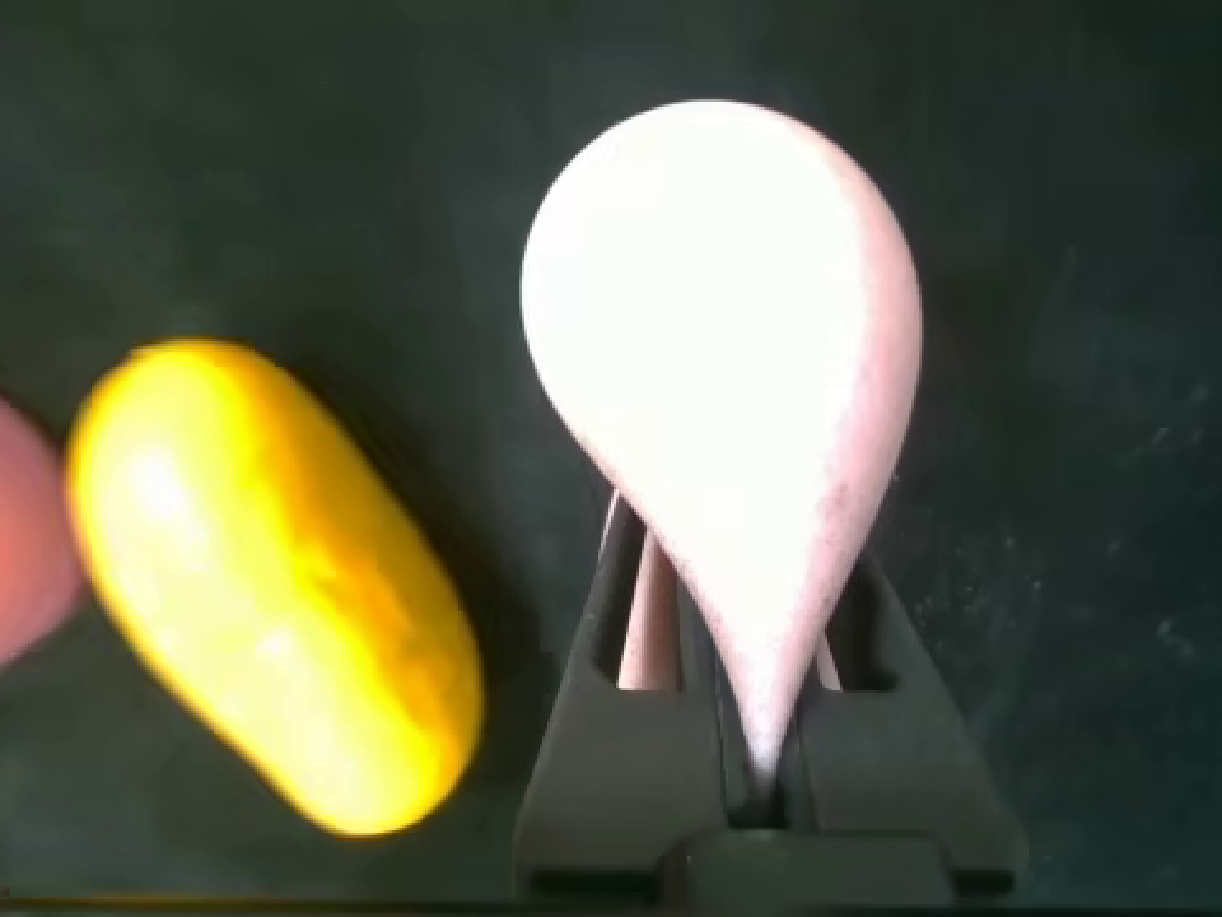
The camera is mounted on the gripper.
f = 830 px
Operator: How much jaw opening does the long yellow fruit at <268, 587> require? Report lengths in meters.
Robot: 0.06
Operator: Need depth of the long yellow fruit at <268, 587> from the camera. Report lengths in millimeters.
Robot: 159
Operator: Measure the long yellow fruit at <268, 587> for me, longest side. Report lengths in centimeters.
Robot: 11
